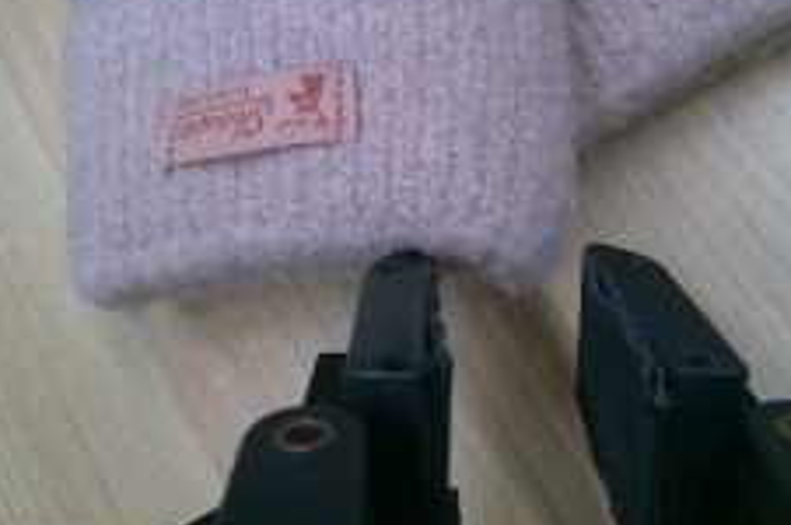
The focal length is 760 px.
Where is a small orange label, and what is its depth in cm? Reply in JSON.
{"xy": [264, 117], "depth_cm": 11.1}
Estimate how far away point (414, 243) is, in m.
0.10
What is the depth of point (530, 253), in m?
0.10
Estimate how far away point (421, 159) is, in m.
0.11
